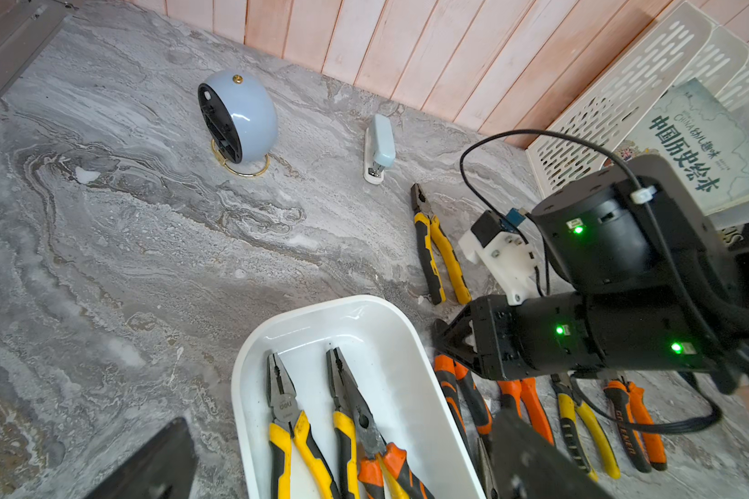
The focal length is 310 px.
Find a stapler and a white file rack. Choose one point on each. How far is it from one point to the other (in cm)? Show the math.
Stapler: at (379, 149), depth: about 40.8 cm
White file rack: at (614, 89), depth: about 47.4 cm
Gap in the image plane: about 38.6 cm
Depth gap = 47.4 - 40.8 = 6.6 cm
Distance = sqrt(gap in the image plane^2 + depth gap^2) = sqrt(38.6^2 + 6.6^2) = 39.2 cm
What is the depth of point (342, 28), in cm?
49.0
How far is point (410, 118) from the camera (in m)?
0.550
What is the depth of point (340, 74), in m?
0.546
